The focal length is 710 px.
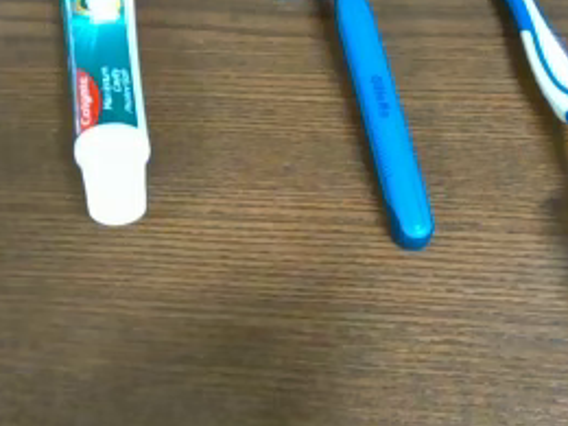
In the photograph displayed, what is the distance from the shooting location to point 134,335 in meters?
0.195

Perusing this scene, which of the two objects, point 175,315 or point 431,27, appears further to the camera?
point 431,27

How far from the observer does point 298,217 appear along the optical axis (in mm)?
212

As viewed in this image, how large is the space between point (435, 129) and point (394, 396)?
8.6 centimetres

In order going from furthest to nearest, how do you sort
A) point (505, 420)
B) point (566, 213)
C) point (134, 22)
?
point (134, 22) → point (566, 213) → point (505, 420)

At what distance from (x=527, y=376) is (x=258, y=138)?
0.105 metres

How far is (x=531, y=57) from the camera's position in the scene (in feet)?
0.750

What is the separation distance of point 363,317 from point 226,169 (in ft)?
0.206

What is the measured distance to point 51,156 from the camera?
224mm

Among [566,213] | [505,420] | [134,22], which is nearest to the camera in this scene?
[505,420]

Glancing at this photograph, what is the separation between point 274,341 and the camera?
19.3cm

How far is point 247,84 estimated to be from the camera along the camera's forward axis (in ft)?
0.774

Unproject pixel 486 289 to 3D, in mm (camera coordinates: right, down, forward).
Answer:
(56, 21, 199)

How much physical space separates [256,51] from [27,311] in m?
0.113

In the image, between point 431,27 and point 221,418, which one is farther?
point 431,27

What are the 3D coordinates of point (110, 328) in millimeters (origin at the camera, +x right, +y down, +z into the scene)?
(-48, 32, 196)

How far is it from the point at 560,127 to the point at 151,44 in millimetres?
138

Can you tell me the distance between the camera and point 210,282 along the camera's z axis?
0.663 ft

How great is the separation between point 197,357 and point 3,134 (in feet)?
0.332

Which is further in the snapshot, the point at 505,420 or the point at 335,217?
the point at 335,217

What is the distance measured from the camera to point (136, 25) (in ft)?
0.823

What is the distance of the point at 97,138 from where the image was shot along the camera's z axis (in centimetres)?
20.0

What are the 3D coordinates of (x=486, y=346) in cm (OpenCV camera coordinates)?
(5.4, 3.6, 19.1)
